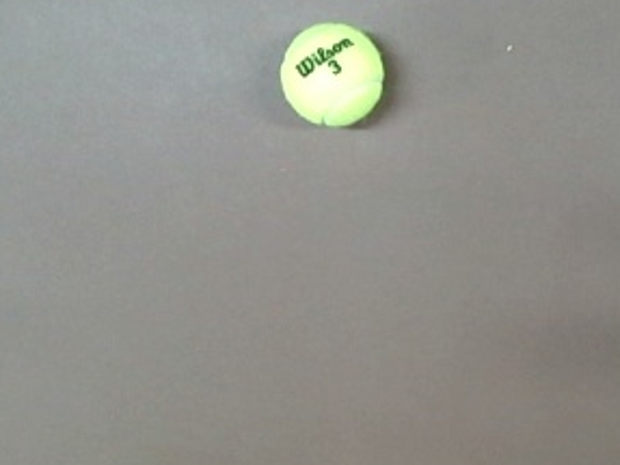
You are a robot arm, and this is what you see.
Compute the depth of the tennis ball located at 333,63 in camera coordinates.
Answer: I'd say 54.1 centimetres.
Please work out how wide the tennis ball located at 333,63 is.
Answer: That'd be about 6.7 centimetres.
